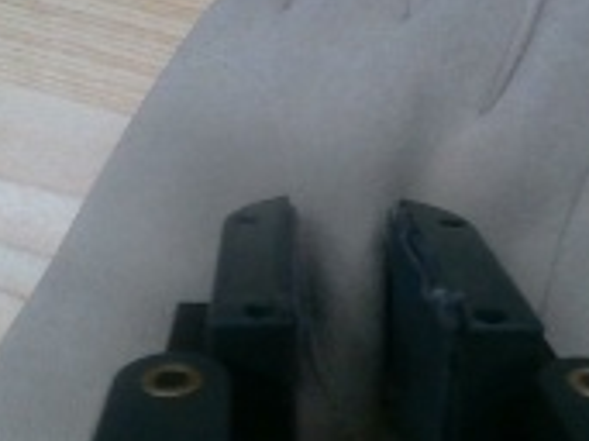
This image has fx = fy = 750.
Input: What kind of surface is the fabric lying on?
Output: A light, wood-grained surface.
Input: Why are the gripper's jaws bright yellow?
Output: They're actually black, not yellow.
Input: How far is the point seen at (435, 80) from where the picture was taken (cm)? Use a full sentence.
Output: Looking through the camera, the point seen at (435, 80) is about 12.1 centimetres away.
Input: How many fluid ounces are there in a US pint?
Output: 16 US fluid ounces.
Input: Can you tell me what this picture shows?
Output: A robot gripper's two jaws are held over a piece of soft, greyish-beige fabric with a few seams or creases in it.
